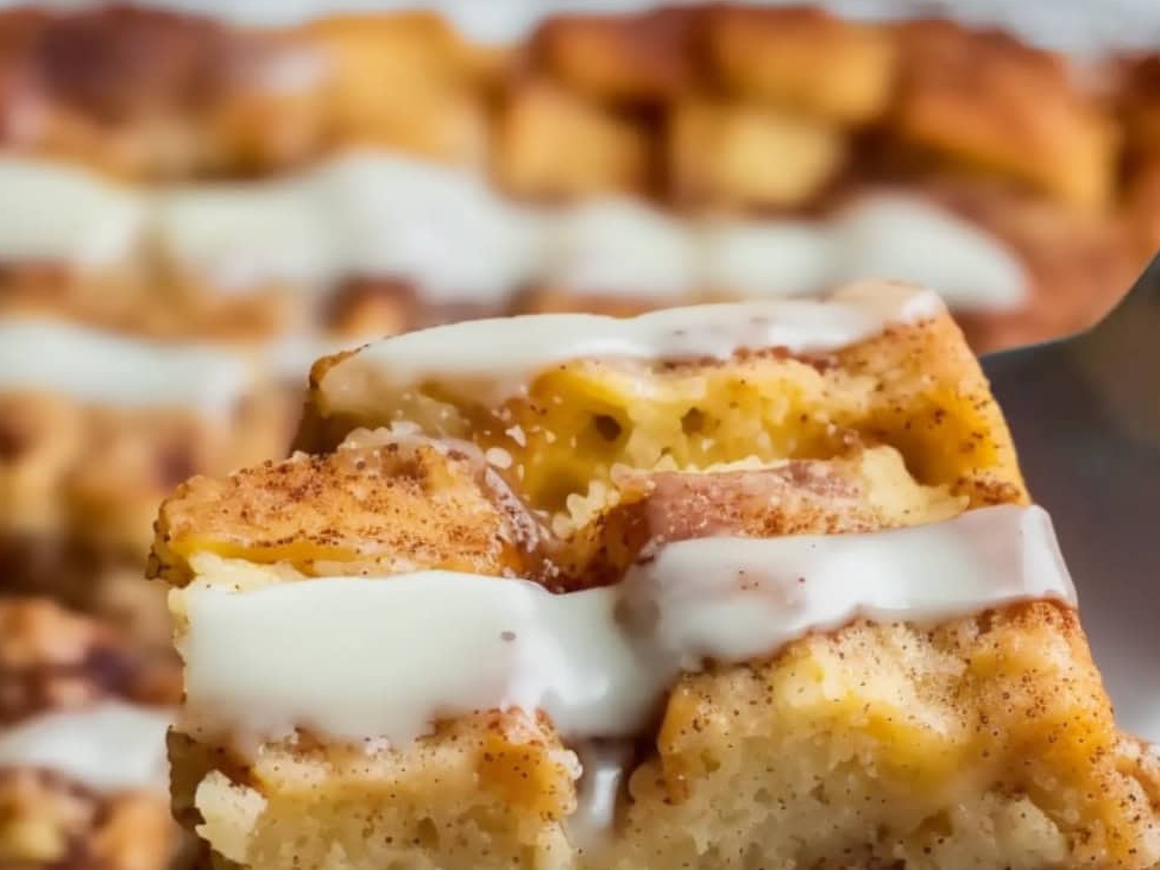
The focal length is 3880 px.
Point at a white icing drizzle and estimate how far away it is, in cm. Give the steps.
Location: (578, 635)
Edge pixels: (186, 680), (1059, 558)
Apparent size = √((1059 - 186)² + (680 - 558)²) = 881 px
Real size ≈ 7.2 cm
Distance = focal length × real size / apparent size = 3880 × 7.2 / 881 = 31.7 cm
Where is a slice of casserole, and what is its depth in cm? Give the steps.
Location: (637, 712)
Edge pixels: (175, 771), (1082, 651)
Apparent size = √((1082 - 175)² + (771 - 651)²) = 915 px
Real size ≈ 7.6 cm
Distance = focal length × real size / apparent size = 3880 × 7.6 / 915 = 32.2 cm
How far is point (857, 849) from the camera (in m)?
0.32
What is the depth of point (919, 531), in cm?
32.9
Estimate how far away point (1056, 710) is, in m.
0.32
